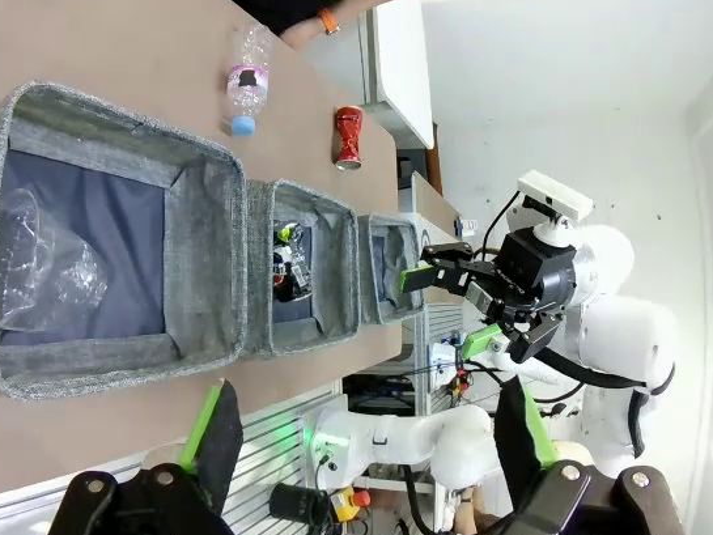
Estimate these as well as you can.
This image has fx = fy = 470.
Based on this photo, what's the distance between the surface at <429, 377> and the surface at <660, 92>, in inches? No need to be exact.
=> 114 inches
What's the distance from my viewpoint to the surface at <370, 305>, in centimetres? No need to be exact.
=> 88 centimetres
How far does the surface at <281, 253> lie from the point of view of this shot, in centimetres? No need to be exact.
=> 67 centimetres
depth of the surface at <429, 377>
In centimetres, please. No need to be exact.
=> 210 centimetres
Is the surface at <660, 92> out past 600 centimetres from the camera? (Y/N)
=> N
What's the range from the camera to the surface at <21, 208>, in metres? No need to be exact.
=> 0.33 metres
